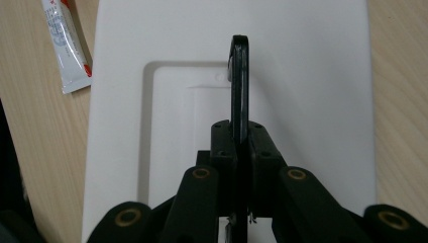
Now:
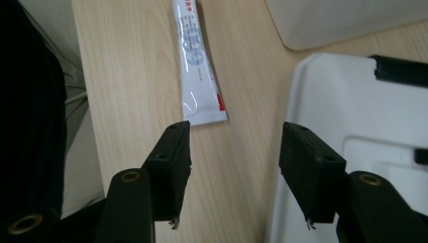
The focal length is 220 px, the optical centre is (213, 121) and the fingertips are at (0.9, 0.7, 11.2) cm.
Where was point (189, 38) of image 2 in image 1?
[55, 25]
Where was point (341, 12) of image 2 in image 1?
out of view
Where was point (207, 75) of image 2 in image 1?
[71, 52]
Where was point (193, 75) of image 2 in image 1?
[62, 53]
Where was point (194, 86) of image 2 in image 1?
[65, 62]
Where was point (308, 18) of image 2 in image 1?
out of view
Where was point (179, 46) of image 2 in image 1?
[49, 32]
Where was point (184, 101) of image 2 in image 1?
[61, 76]
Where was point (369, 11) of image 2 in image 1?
out of view
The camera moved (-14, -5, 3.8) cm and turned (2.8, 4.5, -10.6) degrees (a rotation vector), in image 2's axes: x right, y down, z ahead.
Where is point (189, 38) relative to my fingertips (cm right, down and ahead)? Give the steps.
In image 1: (55, 25)
Lens distortion: small
Corrected for the turn = (55, 25) rotated by (-2.8, -4.5, 10.6) degrees = (52, 3)
Shift in x = 52 - 189 = -137 px
Pixels from centre = 52 - 213 = -161 px
Depth = (focal length * move right - pixels from centre * move ahead) / shift = (220 * (-14) - (-161) * 3.8) / (-137) = (-3080 - (-611.8)) / (-137) = -2468.2 / (-137) = 18.0 cm
Right of the camera = (x - centre x) * depth / focal length = (189 - 213) * 18.0 / 220 = -2.0 cm
Down from the camera = (y - centre y) * depth / focal length = (38 - 121) * 18.0 / 220 = -6.8 cm
Offset = (right, down, depth) - fingertips = (-2.0, -6.8, 18.0) - (0.9, 0.7, 11.2) = (-2.9, -7.5, 6.8) cm
If I closed now, would that point be between the fingertips? no
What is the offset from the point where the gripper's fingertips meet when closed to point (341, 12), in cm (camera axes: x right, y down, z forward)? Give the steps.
In image 1: out of view, so can't triangulate
Depth ≈ 13.8 cm
Right of the camera = (x - centre x) * depth / focal length = (341 - 213) * 13.8 / 220 = 8.0 cm
Down from the camera = (y - centre y) * depth / focal length = (12 - 121) * 13.8 / 220 = -6.8 cm
Offset = (right, down, depth) - fingertips = (8.0, -6.8, 13.8) - (0.9, 0.7, 11.2) = (7.1, -7.5, 2.6) cm
If I closed now, would that point be between the fingertips? no
